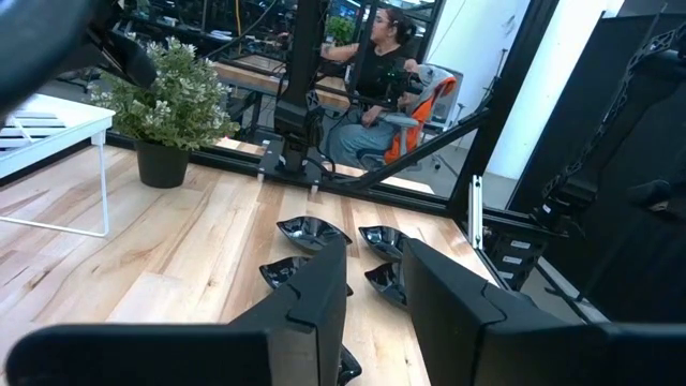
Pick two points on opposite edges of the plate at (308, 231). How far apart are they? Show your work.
Physical size ≈ 9.0 cm
Edge pixels: (284, 234), (344, 234)
Apparent size = 344 − 284 = 60 px
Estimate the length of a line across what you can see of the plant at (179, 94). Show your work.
Physical size ≈ 15.6 cm
Edge pixels: (122, 133), (215, 72)
Apparent size = √((215 − 122)² + (133 − 72)²) = 111 px
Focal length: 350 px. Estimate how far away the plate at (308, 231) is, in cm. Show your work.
Distance from the camera = focal length × physical size ÷ apparent size = 350 × 9.0 ÷ 60 = 52.5 cm
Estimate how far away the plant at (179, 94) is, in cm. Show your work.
Distance from the camera = focal length × physical size ÷ apparent size = 350 × 15.6 ÷ 111 = 49.2 cm
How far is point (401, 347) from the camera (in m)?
0.38
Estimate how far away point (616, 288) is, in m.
1.79
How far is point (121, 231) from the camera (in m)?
0.44
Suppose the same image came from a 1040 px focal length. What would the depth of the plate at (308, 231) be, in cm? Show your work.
Distance from the camera = focal length × physical size ÷ apparent size = 1040 × 9.0 ÷ 60 = 156.0 cm
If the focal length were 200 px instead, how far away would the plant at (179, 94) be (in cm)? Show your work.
Distance from the camera = focal length × physical size ÷ apparent size = 200 × 15.6 ÷ 111 = 28.1 cm
